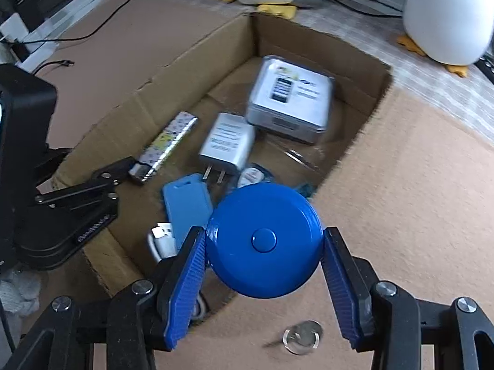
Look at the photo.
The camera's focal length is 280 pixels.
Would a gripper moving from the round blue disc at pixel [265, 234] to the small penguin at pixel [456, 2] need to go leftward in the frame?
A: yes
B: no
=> B
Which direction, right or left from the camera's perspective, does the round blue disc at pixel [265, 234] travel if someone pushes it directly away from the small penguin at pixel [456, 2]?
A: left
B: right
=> A
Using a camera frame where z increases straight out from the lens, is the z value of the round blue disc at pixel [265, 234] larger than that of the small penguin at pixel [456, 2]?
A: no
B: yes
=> A
